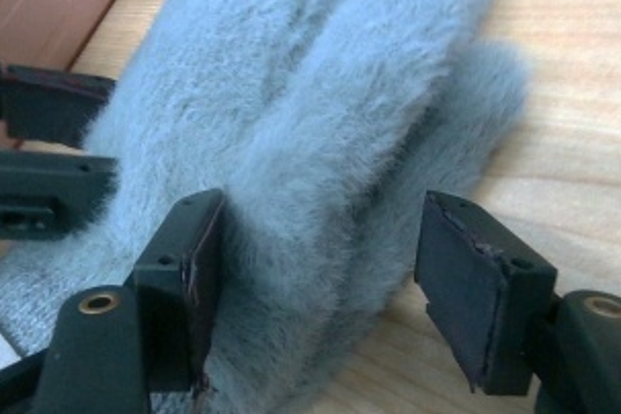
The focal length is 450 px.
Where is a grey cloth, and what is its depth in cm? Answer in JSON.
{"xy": [312, 97], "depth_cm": 9.8}
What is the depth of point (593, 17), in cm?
13.3
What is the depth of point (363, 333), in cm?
12.0
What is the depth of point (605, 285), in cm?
10.3
